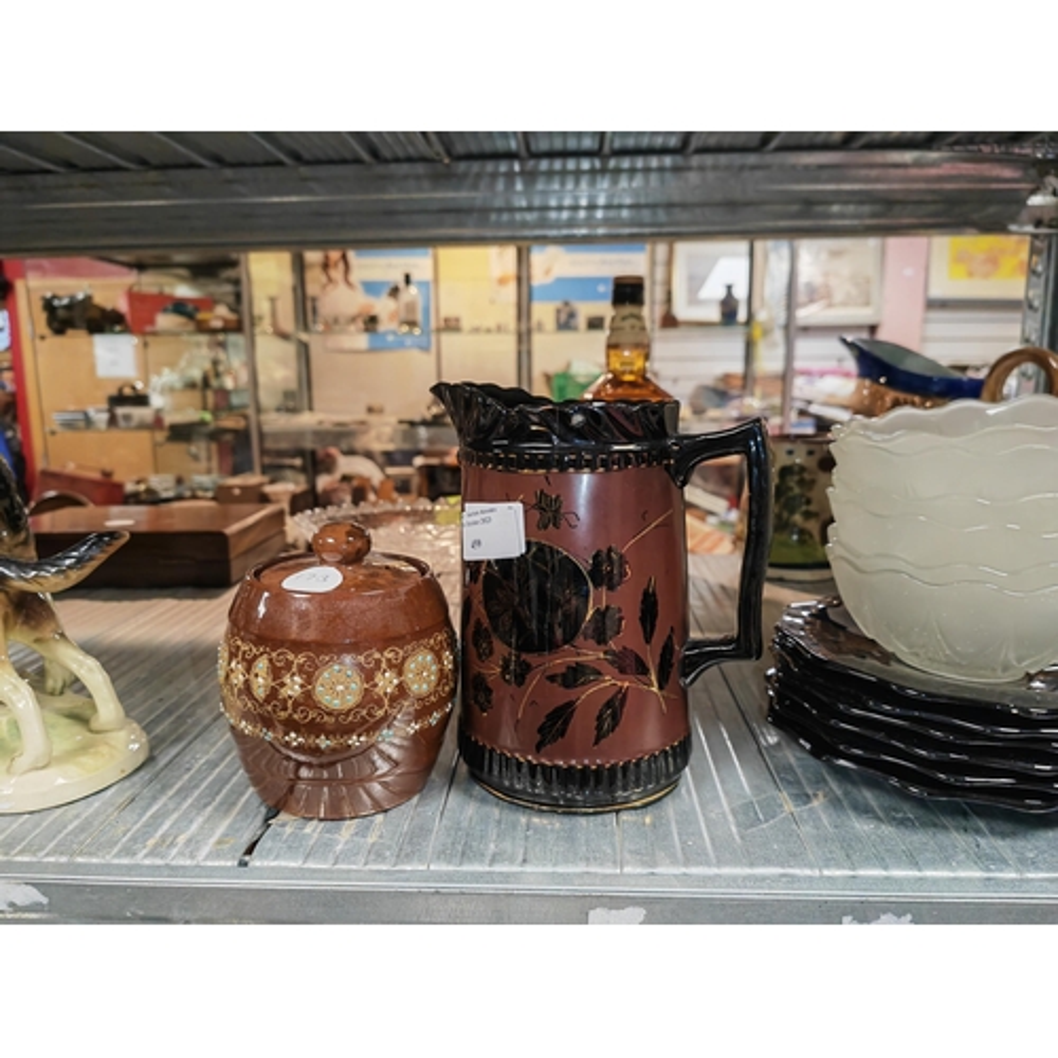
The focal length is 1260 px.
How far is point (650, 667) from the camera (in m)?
0.651
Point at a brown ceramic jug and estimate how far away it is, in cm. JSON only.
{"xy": [585, 595], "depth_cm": 63.4}
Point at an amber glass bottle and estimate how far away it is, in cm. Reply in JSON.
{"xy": [627, 348], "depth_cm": 101.5}
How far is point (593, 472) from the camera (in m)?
0.629
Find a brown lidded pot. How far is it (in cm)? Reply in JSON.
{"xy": [339, 676], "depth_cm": 62.3}
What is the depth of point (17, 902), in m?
0.611
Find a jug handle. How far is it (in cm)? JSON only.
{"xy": [754, 542], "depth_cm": 66.3}
